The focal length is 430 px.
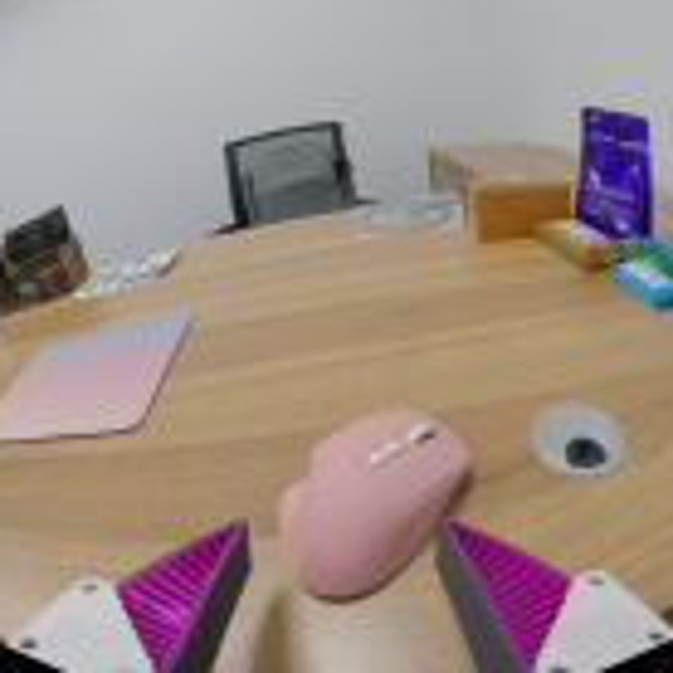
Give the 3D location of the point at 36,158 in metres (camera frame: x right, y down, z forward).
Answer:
(-1.564, -0.964, 1.667)

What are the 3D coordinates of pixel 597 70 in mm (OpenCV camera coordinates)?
(730, -761, 837)

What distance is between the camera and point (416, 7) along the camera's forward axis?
1400mm

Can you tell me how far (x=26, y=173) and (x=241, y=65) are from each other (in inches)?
50.65

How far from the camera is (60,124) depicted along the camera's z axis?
5.226 feet

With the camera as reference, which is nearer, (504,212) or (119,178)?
(504,212)

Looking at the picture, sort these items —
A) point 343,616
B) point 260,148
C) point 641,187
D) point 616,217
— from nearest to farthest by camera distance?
point 343,616, point 641,187, point 616,217, point 260,148

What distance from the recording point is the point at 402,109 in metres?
1.65

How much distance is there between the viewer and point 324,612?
17.7cm

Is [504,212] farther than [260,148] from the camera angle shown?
No

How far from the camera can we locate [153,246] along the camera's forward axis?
1955 mm

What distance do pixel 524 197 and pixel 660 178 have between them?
603 mm

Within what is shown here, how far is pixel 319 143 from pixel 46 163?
1488mm

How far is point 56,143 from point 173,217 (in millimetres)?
801

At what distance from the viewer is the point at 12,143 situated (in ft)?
5.25

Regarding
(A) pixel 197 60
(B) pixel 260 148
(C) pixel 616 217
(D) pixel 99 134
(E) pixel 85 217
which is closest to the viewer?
(C) pixel 616 217

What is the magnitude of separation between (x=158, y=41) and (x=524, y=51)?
1.55 metres

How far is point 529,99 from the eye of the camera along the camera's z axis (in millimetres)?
1409

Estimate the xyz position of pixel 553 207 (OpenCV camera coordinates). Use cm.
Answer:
(29.4, -17.9, 50.8)

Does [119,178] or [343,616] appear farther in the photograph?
[119,178]

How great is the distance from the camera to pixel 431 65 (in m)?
1.54

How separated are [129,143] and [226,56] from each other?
0.61 metres

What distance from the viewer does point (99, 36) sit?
1.38m
